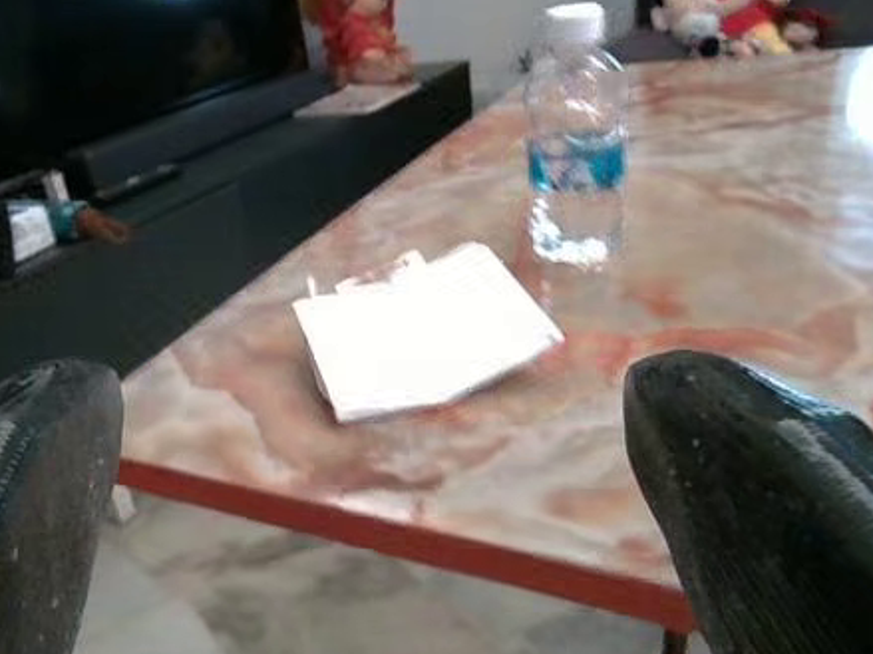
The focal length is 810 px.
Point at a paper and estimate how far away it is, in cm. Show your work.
Pixel: (424, 330)
Edges: (316, 376), (521, 288)
Size in pixels = sqrt((521 - 316)**2 + (376 - 288)**2) = 223 px
Real size ~ 11.1 cm
Depth = focal length * real size / size in pixels = 810 * 11.1 / 223 = 40.3 cm
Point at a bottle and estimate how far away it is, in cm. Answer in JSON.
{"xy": [575, 136], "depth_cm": 44.9}
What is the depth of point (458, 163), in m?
0.72
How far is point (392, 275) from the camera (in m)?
0.44
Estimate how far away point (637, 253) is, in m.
0.49
